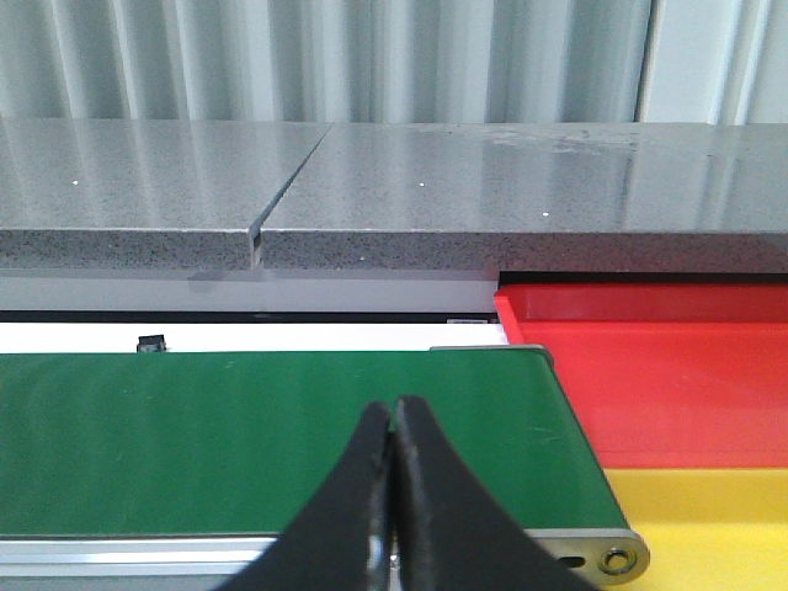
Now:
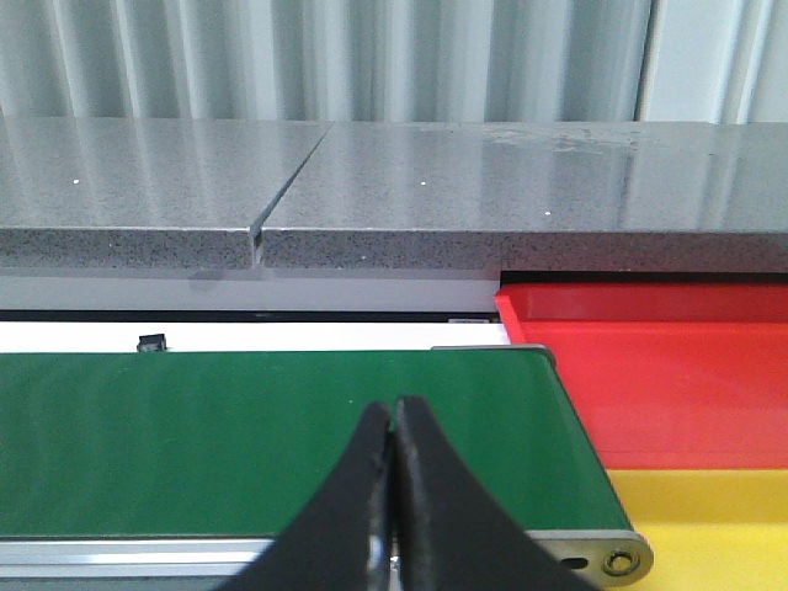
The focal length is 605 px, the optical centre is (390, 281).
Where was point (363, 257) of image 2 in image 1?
[362, 258]
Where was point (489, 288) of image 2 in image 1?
[488, 289]
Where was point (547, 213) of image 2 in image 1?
[545, 214]
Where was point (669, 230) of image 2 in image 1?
[667, 231]
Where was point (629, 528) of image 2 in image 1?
[626, 527]
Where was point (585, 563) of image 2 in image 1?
[582, 561]
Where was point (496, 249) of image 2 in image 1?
[495, 250]
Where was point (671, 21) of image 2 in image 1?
[669, 23]
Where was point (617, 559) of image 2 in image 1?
[614, 558]
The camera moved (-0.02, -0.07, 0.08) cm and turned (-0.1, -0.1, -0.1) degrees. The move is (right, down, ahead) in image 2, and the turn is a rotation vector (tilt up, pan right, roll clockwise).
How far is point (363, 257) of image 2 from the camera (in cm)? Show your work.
Same point in image 1: (362, 258)
Lens distortion: small
Without the rotation = (362, 258) rotated by (0.1, 0.1, 0.1) degrees = (363, 257)
Shift in x = 363 − 363 = 0 px, too small to triangulate
Estimated depth ≈ 53.8 cm
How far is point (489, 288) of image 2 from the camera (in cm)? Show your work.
Same point in image 1: (488, 289)
Lens distortion: small
Without the rotation = (488, 289) rotated by (0.1, 0.1, 0.1) degrees = (489, 288)
Shift in x = 489 − 489 = 0 px, too small to triangulate
Estimated depth ≈ 56.3 cm
